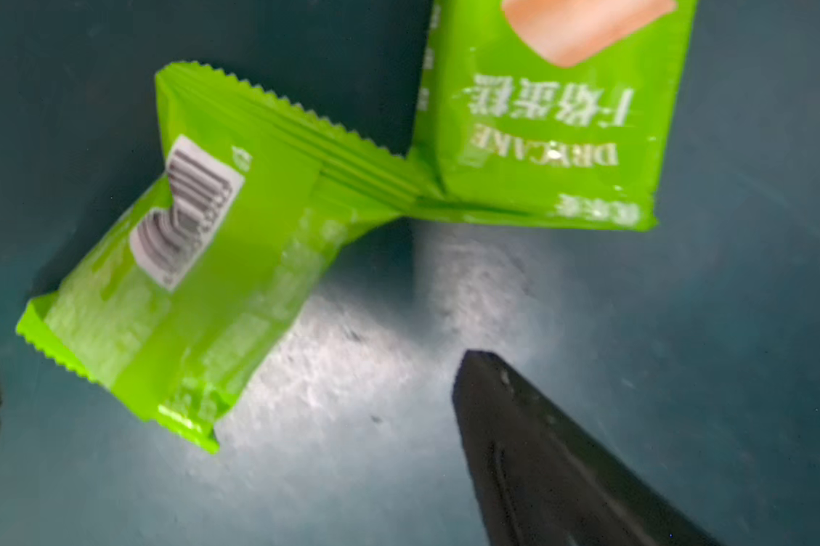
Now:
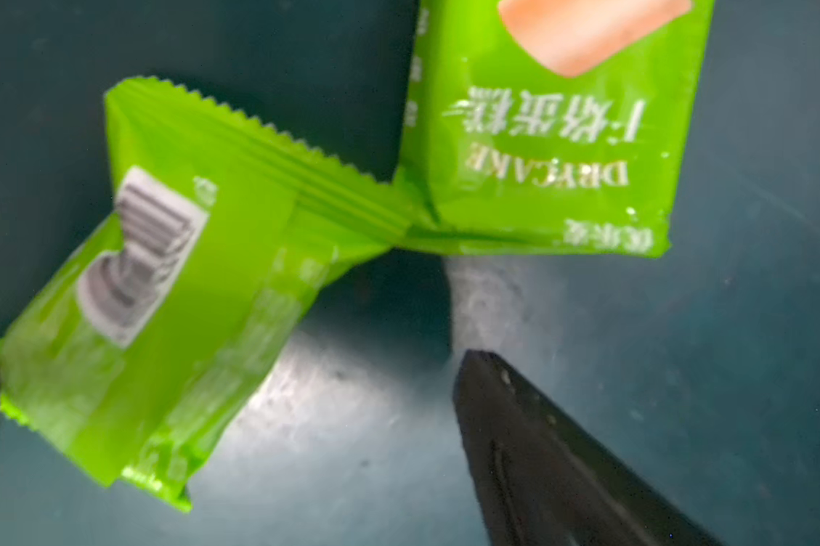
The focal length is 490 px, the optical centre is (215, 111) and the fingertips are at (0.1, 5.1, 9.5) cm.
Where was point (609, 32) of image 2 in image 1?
[601, 28]
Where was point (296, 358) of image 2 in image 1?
[314, 320]
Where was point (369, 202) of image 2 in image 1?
[384, 173]
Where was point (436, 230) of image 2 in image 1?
[444, 200]
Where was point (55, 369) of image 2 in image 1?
[107, 311]
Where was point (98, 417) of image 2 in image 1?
[143, 355]
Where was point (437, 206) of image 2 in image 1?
[445, 179]
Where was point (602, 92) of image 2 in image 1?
[594, 81]
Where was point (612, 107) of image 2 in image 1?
[603, 95]
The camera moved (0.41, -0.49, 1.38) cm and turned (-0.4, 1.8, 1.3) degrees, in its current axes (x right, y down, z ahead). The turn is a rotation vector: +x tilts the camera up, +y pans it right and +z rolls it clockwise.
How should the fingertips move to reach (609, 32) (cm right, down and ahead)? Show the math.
In image 1: (601, 28)
Lens distortion: small
Corrected for the turn = (601, 28) rotated by (0.4, -1.8, -1.3) degrees = (575, 18)
Disparity in x = 575 - 609 = -34 px
Pixels from centre = 575 - 215 = 360 px
Depth = (focal length * move right - pixels from centre * move ahead) / disparity = (490 * 0.41 - 360 * 1.38) / (-34) = (200.9 - 496.8) / (-34) = -295.9 / (-34) = 8.7 cm
Right of the camera = (x - centre x) * depth / focal length = (609 - 215) * 8.7 / 490 = 7.0 cm
Down from the camera = (y - centre y) * depth / focal length = (32 - 111) * 8.7 / 490 = -1.4 cm
From the fingertips = (right, down, depth) - fingertips = (7.0, -1.4, 8.7) - (0.1, 5.1, 9.5) = (6.9, -6.5, -0.8) cm
Would the fingertips close on that exact spot? no
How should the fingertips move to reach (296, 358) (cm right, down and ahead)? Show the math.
In image 1: (314, 320)
Lens distortion: small
Corrected for the turn = (314, 320) rotated by (0.4, -1.8, -1.3) degrees = (302, 313)
Disparity in y = 313 - 358 = -45 px
Pixels from centre = 313 - 111 = 202 px
Depth = (focal length * move down - pixels from centre * move ahead) / disparity = (490 * (-0.49) - 202 * 1.38) / (-45) = (-240.1 - 278.76) / (-45) = -518.86 / (-45) = 11.5 cm
Right of the camera: about 1.9 cm
Down from the camera: about 5.4 cm
From the fingertips = (right, down, depth) - fingertips = (1.9, 5.4, 11.5) - (0.1, 5.1, 9.5) = (1.8, 0.3, 2.0) cm
Would the fingertips close on that exact spot? no
